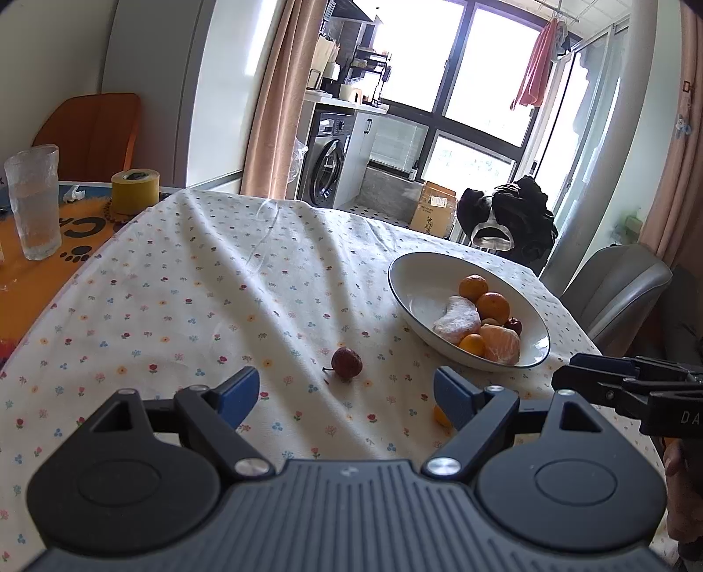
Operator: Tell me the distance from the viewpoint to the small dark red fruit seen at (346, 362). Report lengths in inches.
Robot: 10.1 in
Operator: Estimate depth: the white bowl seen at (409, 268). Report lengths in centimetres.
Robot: 39.1 cm
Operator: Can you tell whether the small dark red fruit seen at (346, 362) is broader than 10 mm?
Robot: yes
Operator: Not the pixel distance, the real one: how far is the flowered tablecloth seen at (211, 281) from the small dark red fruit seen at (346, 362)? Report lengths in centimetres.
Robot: 16.6 cm
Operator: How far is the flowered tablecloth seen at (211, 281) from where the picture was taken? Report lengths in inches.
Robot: 12.5 in
